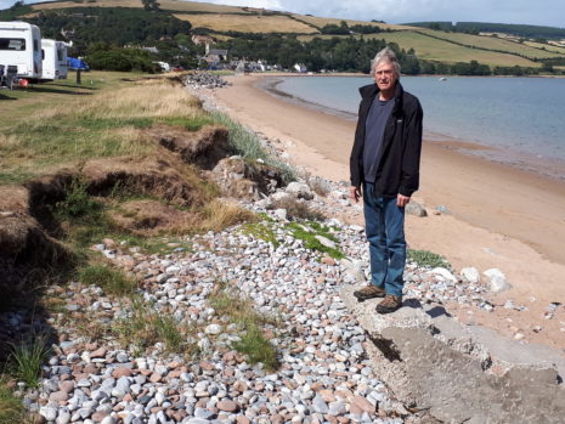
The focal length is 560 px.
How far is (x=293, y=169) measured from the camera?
15140mm

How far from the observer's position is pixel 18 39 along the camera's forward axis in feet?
87.4

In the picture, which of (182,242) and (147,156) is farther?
(147,156)

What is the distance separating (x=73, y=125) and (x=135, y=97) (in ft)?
20.7

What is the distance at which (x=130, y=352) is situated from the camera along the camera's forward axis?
5.10 metres

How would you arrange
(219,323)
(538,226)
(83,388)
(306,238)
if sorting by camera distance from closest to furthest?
(83,388), (219,323), (306,238), (538,226)

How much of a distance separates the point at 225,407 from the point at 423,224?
8.50m

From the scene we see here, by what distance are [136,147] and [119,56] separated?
1768 inches

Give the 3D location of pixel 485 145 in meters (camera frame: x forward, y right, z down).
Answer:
(26.59, 9.69, -3.19)

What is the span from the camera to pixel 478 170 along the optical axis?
19.7 meters

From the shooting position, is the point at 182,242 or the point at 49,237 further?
the point at 182,242

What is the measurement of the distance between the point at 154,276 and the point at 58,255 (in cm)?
110

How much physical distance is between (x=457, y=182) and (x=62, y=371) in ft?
48.6

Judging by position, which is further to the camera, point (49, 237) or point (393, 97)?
point (49, 237)

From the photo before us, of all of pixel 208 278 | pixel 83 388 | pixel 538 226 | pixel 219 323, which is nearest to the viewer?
pixel 83 388

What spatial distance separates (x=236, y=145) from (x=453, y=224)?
573cm

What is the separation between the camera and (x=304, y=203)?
10.8 m

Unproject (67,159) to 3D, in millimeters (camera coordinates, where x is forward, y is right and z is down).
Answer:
(9335, -3502, -852)

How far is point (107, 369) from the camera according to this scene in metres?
4.78

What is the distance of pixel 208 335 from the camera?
5645 mm

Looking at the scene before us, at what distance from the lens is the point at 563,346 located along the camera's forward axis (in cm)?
711

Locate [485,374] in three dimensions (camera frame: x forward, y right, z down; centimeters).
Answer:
(495, 181, 145)

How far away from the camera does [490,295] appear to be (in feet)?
27.6
